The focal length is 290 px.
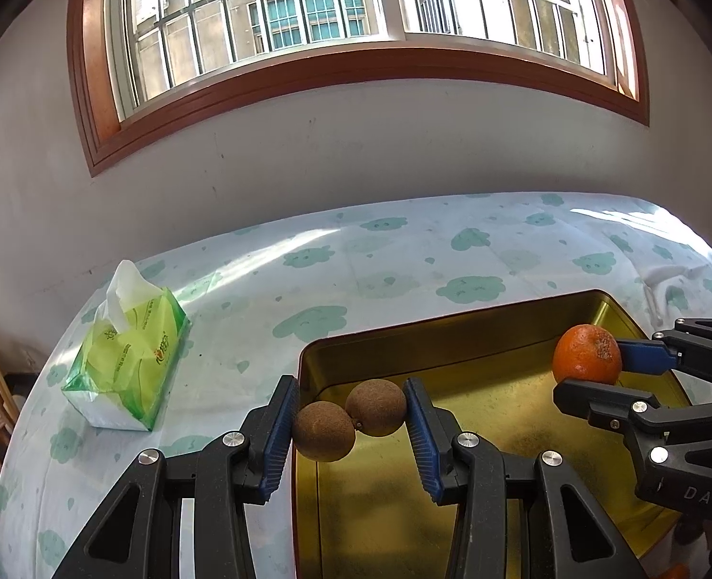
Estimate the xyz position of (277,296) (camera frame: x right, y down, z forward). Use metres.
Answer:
(-0.083, 0.007, 0.305)

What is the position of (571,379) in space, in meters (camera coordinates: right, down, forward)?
(0.101, 0.040, 0.105)

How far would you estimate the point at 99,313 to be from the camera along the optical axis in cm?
18.5

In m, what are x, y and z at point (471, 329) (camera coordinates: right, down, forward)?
(0.077, 0.026, 0.185)

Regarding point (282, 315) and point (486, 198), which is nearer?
point (282, 315)

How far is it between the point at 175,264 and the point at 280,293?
23.8 cm

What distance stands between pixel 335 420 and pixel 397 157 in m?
0.552

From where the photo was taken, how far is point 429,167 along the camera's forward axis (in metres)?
0.555

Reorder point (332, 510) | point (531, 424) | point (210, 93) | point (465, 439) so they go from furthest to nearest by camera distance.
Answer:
point (210, 93) → point (531, 424) → point (332, 510) → point (465, 439)

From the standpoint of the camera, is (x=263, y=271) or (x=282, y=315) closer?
(x=282, y=315)

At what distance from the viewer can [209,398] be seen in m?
0.204

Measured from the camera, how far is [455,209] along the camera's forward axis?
0.435 metres

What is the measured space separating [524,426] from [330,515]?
5.22 inches

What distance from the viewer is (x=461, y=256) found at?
0.326 m

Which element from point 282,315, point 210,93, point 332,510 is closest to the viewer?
point 332,510

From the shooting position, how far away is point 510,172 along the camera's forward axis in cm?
55.9

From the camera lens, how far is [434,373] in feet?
0.658

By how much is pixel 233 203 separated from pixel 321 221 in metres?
0.253

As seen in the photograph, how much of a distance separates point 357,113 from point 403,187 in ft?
0.590

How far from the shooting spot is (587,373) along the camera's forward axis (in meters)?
0.103

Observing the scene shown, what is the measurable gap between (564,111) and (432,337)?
69.3cm

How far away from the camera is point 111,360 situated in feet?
0.559

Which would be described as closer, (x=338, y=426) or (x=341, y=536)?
(x=338, y=426)
